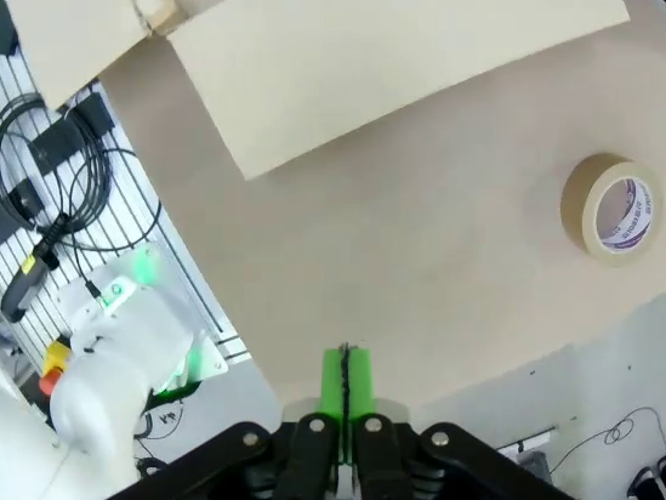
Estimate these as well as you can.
The spot at x=474, y=154 is how far from the camera?
A. 69 centimeters
B. 40 centimeters
C. 23 centimeters
D. 14 centimeters
B
The spot at x=97, y=368 is how far from the camera?
A. 43 centimeters
B. 72 centimeters
A
The spot at x=359, y=103 is how far from the camera?
A. 19 centimeters
B. 28 centimeters
B
The spot at x=636, y=334 is how far from the camera?
A. 717 centimeters
B. 330 centimeters
C. 152 centimeters
D. 70 centimeters
C
The spot at x=330, y=16 is how far from the camera?
A. 15 centimeters
B. 26 centimeters
C. 46 centimeters
D. 82 centimeters
B
The spot at x=340, y=277 is how far from the camera?
A. 32 centimeters
B. 45 centimeters
B
